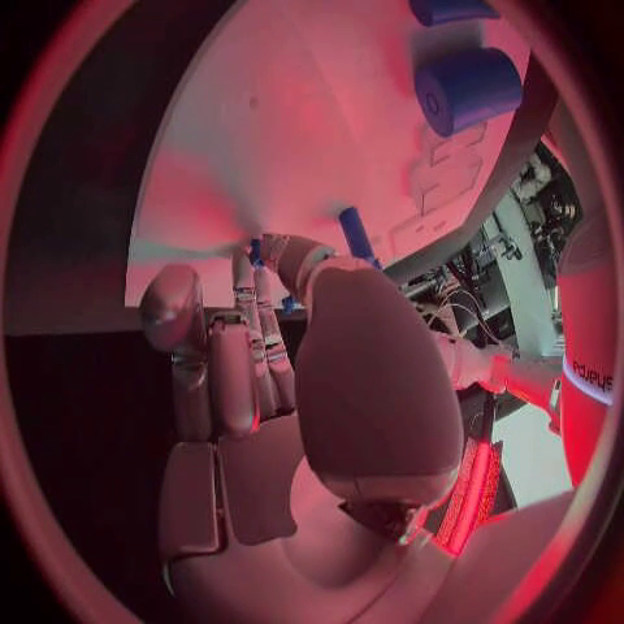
- What's the depth of the small blue peg @ 358,234 in this frame (mm)? A rough figure will do.
- Roughly 123 millimeters.
- Given 200 millimeters, is point 232,222 nearer the camera than that? Return a boolean.
- True
- Along the viewing direction, how far away is point 203,199 (mm)? A rough figure will do.
- Roughly 82 millimeters.
- Check if point 308,185 is closer to camera than point 177,211. Return a boolean.
- False
- Is point 317,160 less than 200 millimeters away from where the picture was taken? Return a boolean.
- True
- If I'm looking through this camera, how far away is point 319,146 (mm)? A rough figure will do.
- Roughly 82 millimeters.
